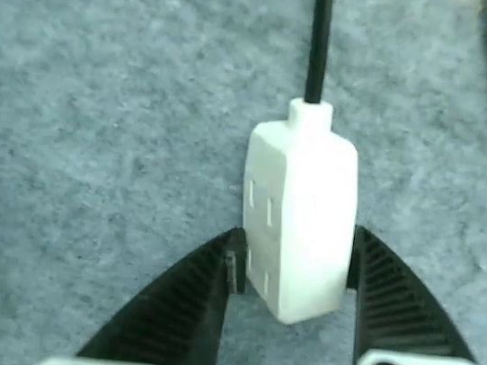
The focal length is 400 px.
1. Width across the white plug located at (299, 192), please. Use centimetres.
3.3
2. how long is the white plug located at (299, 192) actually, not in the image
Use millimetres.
60
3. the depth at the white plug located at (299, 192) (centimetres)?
9.9
